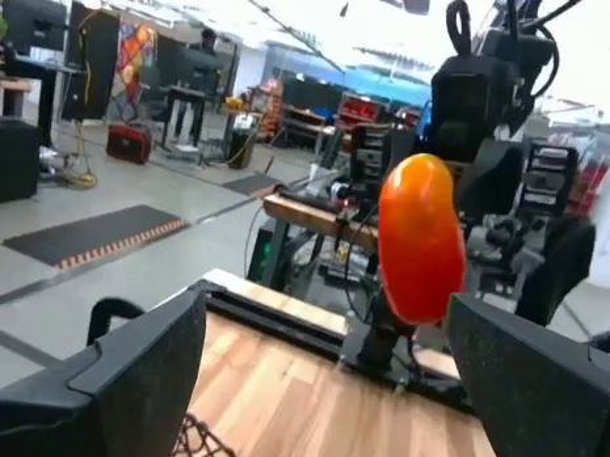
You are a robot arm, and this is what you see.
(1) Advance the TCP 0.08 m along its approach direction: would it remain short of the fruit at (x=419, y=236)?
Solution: yes
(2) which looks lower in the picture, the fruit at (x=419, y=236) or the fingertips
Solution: In the picture, the fingertips appear lower than the fruit at (x=419, y=236).
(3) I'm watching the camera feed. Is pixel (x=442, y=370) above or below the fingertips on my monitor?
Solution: In the photo, pixel (x=442, y=370) is below the fingertips.
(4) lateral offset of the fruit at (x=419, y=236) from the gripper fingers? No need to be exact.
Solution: The lateral move that lines the hand up with the fruit at (x=419, y=236) is 7 cm right.
